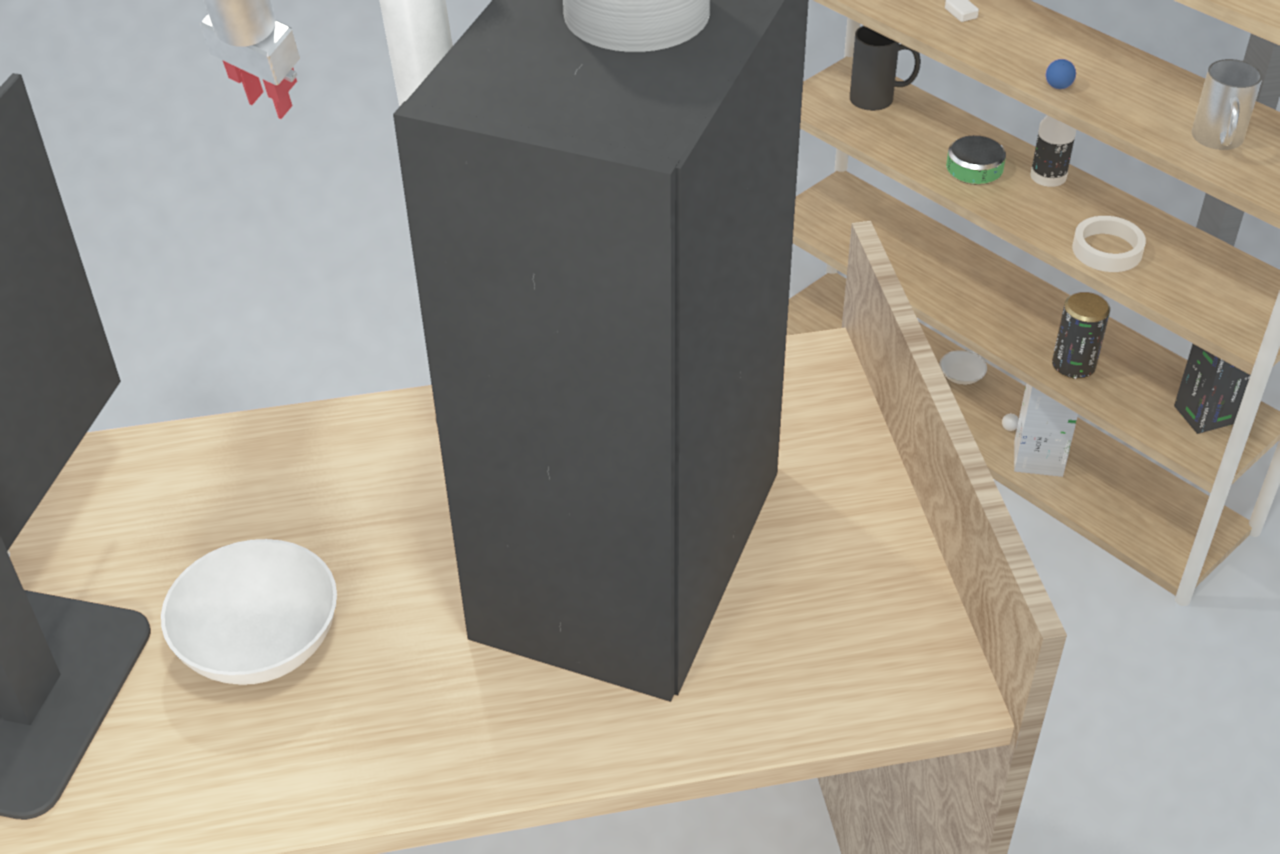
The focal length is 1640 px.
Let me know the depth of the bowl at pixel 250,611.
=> Around 149 cm.
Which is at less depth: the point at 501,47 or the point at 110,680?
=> The point at 501,47, it seems.
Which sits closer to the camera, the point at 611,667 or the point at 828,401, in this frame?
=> I'd say the point at 611,667.
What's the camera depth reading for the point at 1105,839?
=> Its depth is about 218 cm.
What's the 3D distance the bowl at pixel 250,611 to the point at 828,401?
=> I get 61 cm.
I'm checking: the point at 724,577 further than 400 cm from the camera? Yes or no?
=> No.
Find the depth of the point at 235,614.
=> The depth is 149 cm.
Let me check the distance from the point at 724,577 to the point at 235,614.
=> ~45 cm
